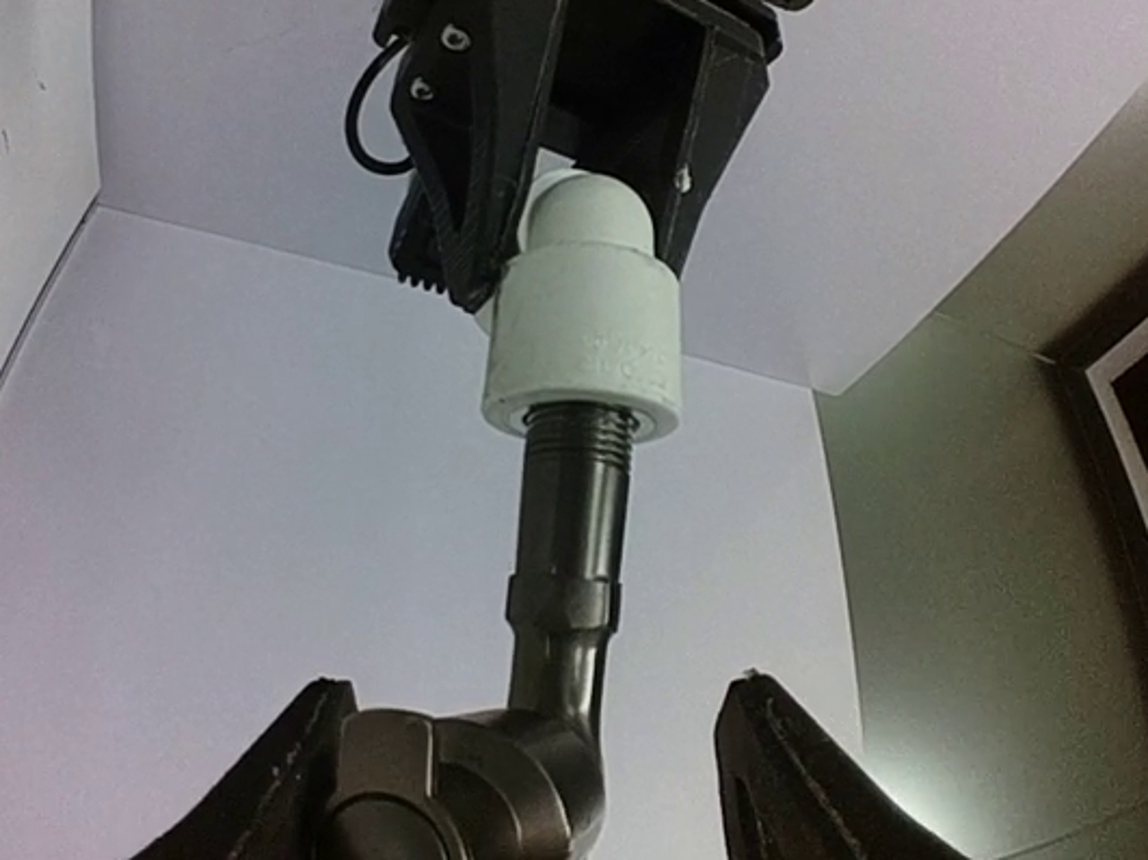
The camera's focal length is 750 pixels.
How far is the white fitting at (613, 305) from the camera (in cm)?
14.4
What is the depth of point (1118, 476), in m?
1.229
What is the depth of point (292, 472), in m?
0.660
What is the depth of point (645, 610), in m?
0.706
